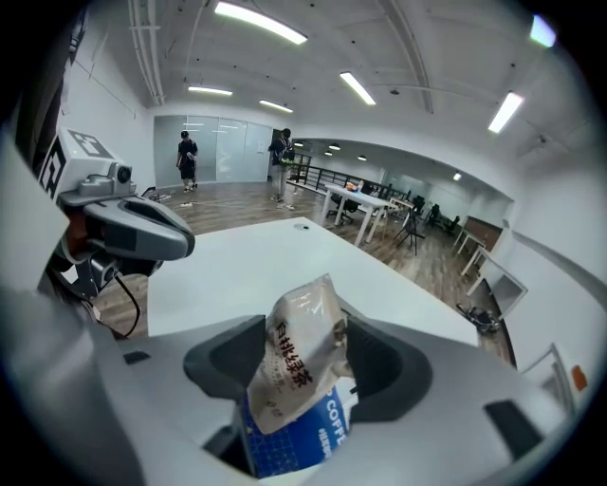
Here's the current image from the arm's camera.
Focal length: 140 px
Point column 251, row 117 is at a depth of 392 cm.
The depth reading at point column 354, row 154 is 471 cm.
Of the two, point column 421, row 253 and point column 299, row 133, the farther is point column 299, row 133.
